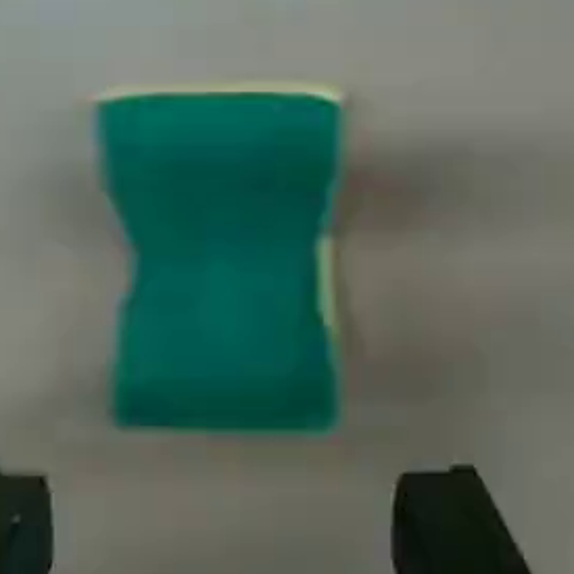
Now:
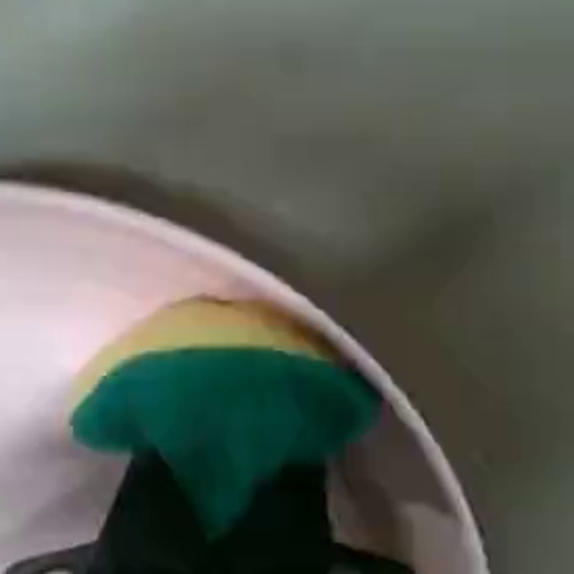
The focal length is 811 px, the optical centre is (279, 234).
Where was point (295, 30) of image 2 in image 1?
out of view
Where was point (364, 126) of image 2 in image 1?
out of view
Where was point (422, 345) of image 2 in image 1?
out of view
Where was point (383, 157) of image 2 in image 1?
out of view
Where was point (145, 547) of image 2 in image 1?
on the gripper
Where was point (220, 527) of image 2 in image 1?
out of view
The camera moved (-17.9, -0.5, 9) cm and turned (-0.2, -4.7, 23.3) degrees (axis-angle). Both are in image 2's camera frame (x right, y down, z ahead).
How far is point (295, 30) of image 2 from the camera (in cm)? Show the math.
Same point in image 1: out of view, so can't triangulate
Estimated depth ≈ 15.5 cm
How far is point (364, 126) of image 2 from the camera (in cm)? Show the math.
Same point in image 1: out of view, so can't triangulate
Estimated depth ≈ 15.9 cm
